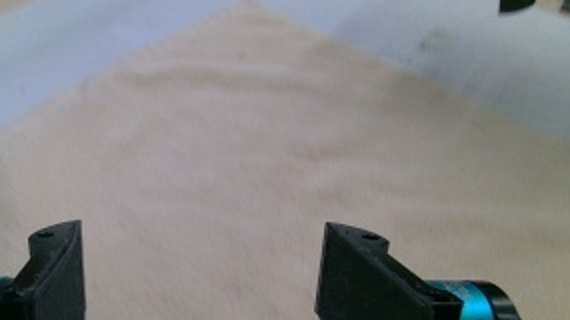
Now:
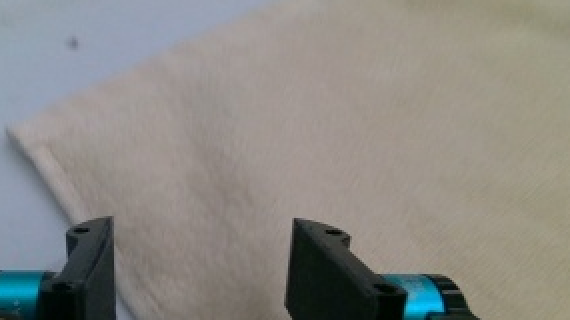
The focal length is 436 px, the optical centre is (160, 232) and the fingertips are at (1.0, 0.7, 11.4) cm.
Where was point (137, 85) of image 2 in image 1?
out of view
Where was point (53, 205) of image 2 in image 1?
out of view
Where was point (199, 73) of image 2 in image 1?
out of view
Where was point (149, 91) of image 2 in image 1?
out of view
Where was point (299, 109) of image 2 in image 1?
[57, 165]
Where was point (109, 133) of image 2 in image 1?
out of view
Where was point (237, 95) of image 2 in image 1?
[18, 164]
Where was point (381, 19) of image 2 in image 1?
[118, 97]
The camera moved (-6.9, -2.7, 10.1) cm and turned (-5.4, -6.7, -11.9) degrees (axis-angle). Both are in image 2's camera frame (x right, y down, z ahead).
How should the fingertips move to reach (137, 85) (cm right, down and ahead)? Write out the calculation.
Same point in image 1: out of view, so can't triangulate
Estimated depth ≈ 15.9 cm
Right of the camera = (x - centre x) · depth / focal length = (137 - 160) · 15.9 / 436 = -0.8 cm
Down from the camera = (y - centre y) · depth / focal length = (85 - 232) · 15.9 / 436 = -5.4 cm
From the fingertips = (right, down, depth) - fingertips = (-0.8, -5.4, 15.9) - (1.0, 0.7, 11.4) = (-1.8, -6.1, 4.5) cm
Would the fingertips close on that exact spot? no
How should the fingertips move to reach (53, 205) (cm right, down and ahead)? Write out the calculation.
Same point in image 1: out of view, so can't triangulate
Estimated depth ≈ 13.1 cm
Right of the camera = (x - centre x) · depth / focal length = (53 - 160) · 13.1 / 436 = -3.2 cm
Down from the camera = (y - centre y) · depth / focal length = (205 - 232) · 13.1 / 436 = -0.8 cm
From the fingertips = (right, down, depth) - fingertips = (-3.2, -0.8, 13.1) - (1.0, 0.7, 11.4) = (-4.2, -1.5, 1.7) cm
Would the fingertips close on that exact spot? no
